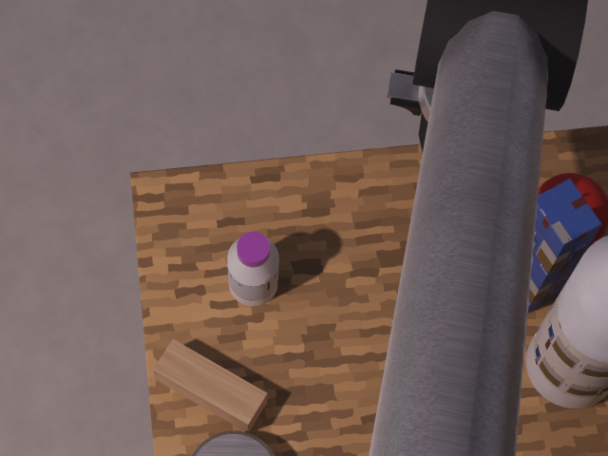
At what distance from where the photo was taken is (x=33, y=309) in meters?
2.261

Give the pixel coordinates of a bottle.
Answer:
(253, 269)

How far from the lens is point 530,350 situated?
135.2 cm

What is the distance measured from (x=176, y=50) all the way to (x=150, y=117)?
0.132 meters

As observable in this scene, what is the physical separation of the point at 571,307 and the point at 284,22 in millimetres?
1375

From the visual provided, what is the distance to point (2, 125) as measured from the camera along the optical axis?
93.55 inches

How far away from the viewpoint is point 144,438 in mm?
2191

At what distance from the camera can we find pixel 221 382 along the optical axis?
132.0 centimetres

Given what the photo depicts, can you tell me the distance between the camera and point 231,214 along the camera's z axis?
4.652 feet

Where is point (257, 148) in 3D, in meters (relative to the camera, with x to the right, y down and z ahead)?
(-0.076, -0.132, 2.376)

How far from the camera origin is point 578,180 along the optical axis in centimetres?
137.1

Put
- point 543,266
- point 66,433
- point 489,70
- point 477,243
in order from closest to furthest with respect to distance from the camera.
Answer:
point 477,243
point 489,70
point 543,266
point 66,433

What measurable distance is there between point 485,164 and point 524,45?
0.133 metres

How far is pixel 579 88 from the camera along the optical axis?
2436 millimetres

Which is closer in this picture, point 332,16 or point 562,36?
point 562,36

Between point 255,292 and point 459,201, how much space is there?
0.529 metres

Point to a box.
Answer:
(559, 239)

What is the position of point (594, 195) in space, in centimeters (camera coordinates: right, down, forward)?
(27.6, -3.1, 136.4)

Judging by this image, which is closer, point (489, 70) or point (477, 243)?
point (477, 243)
